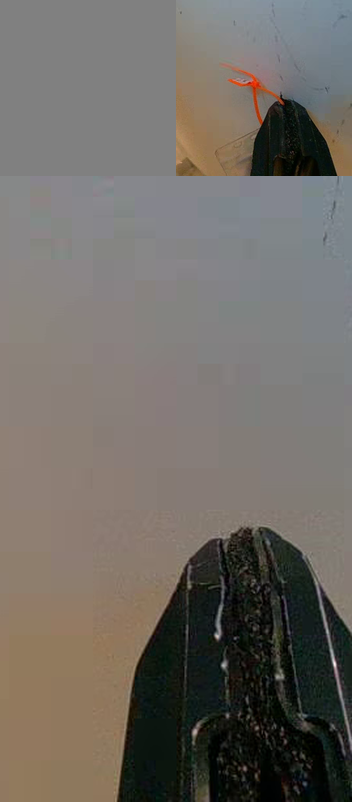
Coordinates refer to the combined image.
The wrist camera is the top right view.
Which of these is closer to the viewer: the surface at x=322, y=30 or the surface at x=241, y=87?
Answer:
The surface at x=322, y=30
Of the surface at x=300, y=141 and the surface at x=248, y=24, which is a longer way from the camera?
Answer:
The surface at x=248, y=24
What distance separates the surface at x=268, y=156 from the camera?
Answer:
66 millimeters
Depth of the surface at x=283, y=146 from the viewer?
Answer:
68 millimeters
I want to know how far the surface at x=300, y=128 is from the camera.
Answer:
75 millimeters
